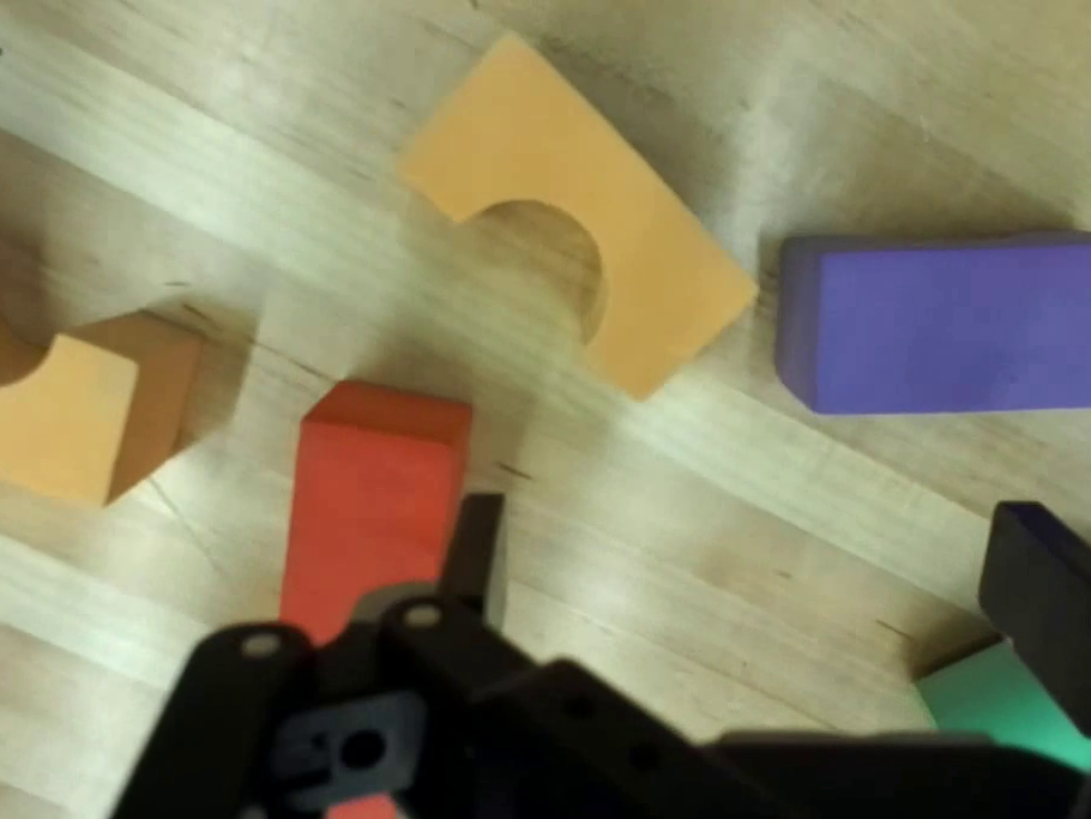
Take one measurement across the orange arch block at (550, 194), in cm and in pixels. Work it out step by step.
Actual size ≈ 7.4 cm
Edge pixels: (451, 95), (703, 346)
Size in pixels = √((703 - 451)² + (346 - 95)²) = 356 px
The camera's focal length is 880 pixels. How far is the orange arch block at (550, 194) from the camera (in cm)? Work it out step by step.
Distance = focal length × actual size / size in pixels = 880 × 7.4 / 356 = 18.3 cm
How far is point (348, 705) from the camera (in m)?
0.108
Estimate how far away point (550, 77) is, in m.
0.177
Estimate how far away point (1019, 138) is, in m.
0.217
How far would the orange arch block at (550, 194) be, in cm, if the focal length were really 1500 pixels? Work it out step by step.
Distance = focal length × actual size / size in pixels = 1500 × 7.4 / 356 = 31.2 cm
